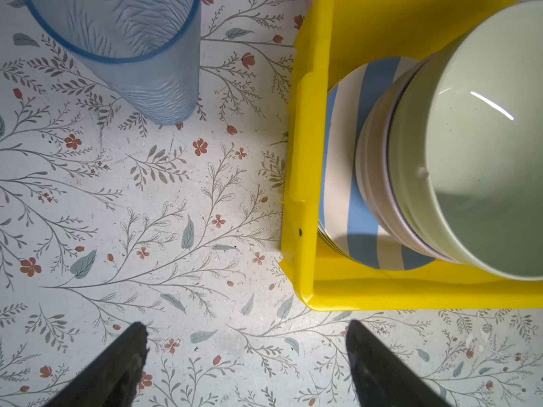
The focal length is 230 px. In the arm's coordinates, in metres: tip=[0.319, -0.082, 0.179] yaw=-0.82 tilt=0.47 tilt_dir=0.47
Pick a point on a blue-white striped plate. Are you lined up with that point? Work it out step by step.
Blue-white striped plate: pixel (349, 226)
Going straight down, the gripper lands at: (221, 249)
Offset right in the image ≈ 0.127 m
Offset up in the image ≈ 0.026 m
Image right, in the arm's axes = (cos(yaw), sin(yaw)) = (cos(-0.82), sin(-0.82)) = (0.682, -0.731)
Image up, in the arm's axes = (-sin(yaw), cos(yaw)) = (0.731, 0.682)
Move = offset right × image right + offset up × image up = 0.127 × (0.682, -0.731) + 0.026 × (0.731, 0.682) = (0.106, -0.075) m
Target = tip + move = (0.319, -0.082) + (0.106, -0.075) = (0.425, -0.157) m
Distance to move = √(0.106² + (-0.075)²) = 0.130 m
Lined up (within 0.02 m)? 0.130 ≥ 0.02, so no
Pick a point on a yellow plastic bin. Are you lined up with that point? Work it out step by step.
Yellow plastic bin: pixel (351, 33)
Going straight down, the gripper lands at: (221, 249)
Offset right in the image ≈ 0.125 m
Offset up in the image ≈ 0.205 m
Image right, in the arm's axes = (cos(yaw), sin(yaw)) = (cos(-0.82), sin(-0.82)) = (0.682, -0.731)
Image up, in the arm's axes = (-sin(yaw), cos(yaw)) = (0.731, 0.682)
Move = offset right × image right + offset up × image up = 0.125 × (0.682, -0.731) + 0.205 × (0.731, 0.682) = (0.235, 0.048) m
Target = tip + move = (0.319, -0.082) + (0.235, 0.048) = (0.554, -0.034) m
Distance to move = √(0.235² + 0.048²) = 0.240 m
Lined up (within 0.02 m)? 0.240 ≥ 0.02, so no
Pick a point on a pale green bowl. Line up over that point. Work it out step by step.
Pale green bowl: pixel (480, 130)
Going straight down, the gripper lands at: (221, 249)
Offset right in the image ≈ 0.218 m
Offset up in the image ≈ 0.107 m
Image right, in the arm's axes = (cos(yaw), sin(yaw)) = (cos(-0.82), sin(-0.82)) = (0.682, -0.731)
Image up, in the arm's axes = (-sin(yaw), cos(yaw)) = (0.731, 0.682)
Move = offset right × image right + offset up × image up = 0.218 × (0.682, -0.731) + 0.107 × (0.731, 0.682) = (0.227, -0.086) m
Target = tip + move = (0.319, -0.082) + (0.227, -0.086) = (0.546, -0.168) m
Distance to move = √(0.227² + (-0.086)²) = 0.243 m
Lined up to begin with (within 0.02 m)? 0.243 ≥ 0.02, so no
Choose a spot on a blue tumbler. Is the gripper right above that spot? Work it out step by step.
Blue tumbler: pixel (105, 28)
Going straight down, the gripper lands at: (221, 249)
Offset right in the image ≈ -0.090 m
Offset up in the image ≈ 0.174 m
Image right, in the arm's axes = (cos(yaw), sin(yaw)) = (cos(-0.82), sin(-0.82)) = (0.682, -0.731)
Image up, in the arm's axes = (-sin(yaw), cos(yaw)) = (0.731, 0.682)
Move = offset right × image right + offset up × image up = -0.090 × (0.682, -0.731) + 0.174 × (0.731, 0.682) = (0.066, 0.184) m
Target = tip + move = (0.319, -0.082) + (0.066, 0.184) = (0.385, 0.102) m
Distance to move = √(0.066² + 0.184²) = 0.195 m
Lined up (within 0.02 m)? 0.195 ≥ 0.02, so no
